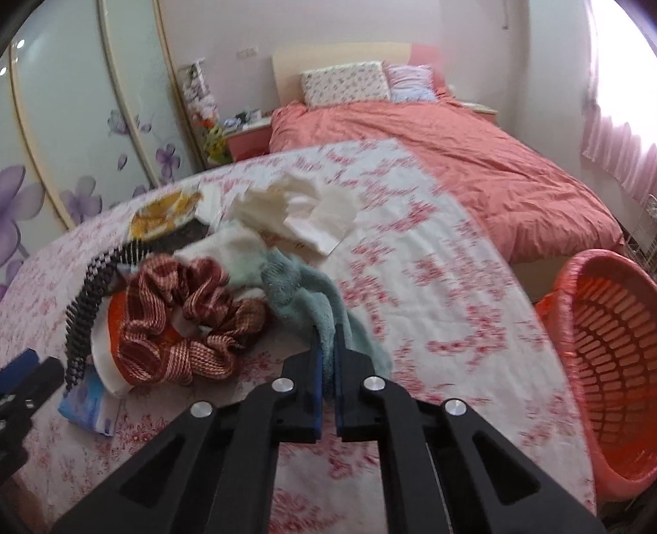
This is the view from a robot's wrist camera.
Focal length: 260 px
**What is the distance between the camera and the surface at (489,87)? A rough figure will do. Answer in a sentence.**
I'd say 1.88 metres.

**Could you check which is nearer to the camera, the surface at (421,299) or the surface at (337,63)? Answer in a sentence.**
The surface at (421,299) is closer to the camera.

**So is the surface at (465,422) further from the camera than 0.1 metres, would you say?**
no

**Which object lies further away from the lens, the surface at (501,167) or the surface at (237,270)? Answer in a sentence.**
The surface at (501,167) sits farther back.

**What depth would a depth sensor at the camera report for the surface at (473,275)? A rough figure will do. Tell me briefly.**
Estimated at 0.18 metres.

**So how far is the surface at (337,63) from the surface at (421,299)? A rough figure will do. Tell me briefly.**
Estimated: 2.28 metres.

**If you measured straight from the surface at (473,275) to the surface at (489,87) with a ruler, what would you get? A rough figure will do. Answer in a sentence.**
It's about 3.02 metres.

